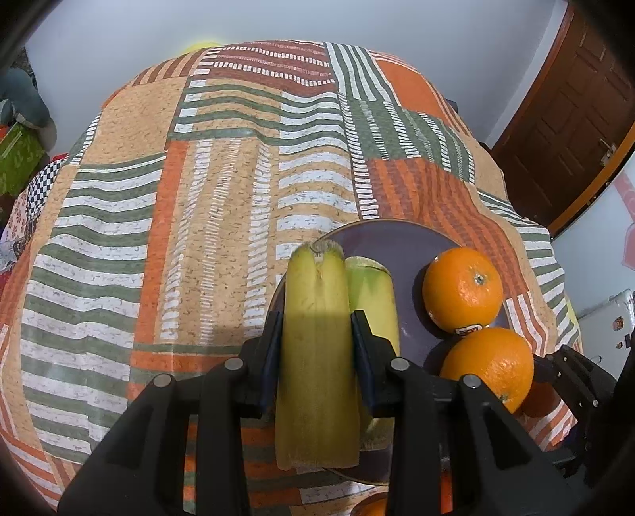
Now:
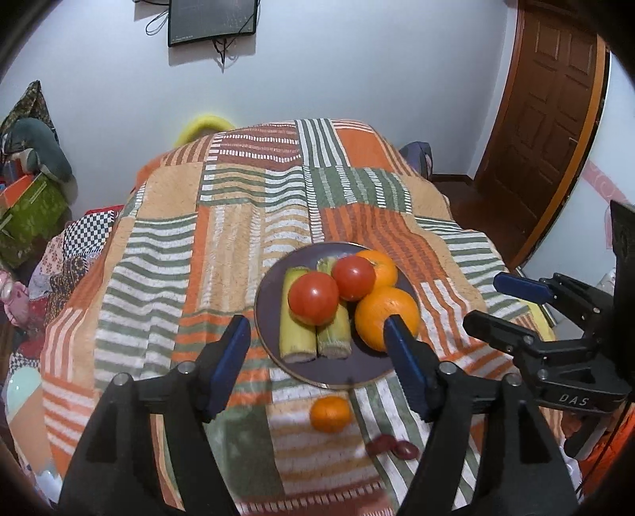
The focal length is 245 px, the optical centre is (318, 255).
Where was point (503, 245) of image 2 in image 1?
hidden
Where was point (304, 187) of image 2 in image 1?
[341, 122]
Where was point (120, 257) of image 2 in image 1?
[49, 234]
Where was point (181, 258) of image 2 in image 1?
[134, 232]
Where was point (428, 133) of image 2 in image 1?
[454, 93]
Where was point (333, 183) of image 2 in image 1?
[383, 124]
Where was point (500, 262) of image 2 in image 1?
[561, 270]
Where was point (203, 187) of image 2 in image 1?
[181, 112]
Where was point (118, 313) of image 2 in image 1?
[43, 342]
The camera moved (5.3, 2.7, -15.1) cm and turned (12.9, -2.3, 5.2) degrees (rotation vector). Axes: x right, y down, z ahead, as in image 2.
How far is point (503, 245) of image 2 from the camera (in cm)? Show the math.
In image 1: hidden, so can't triangulate
Depth ~ 139.8 cm
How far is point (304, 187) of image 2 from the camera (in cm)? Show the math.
In image 1: (341, 122)
Lens distortion: too large to triangulate
Depth ~ 43.0 cm
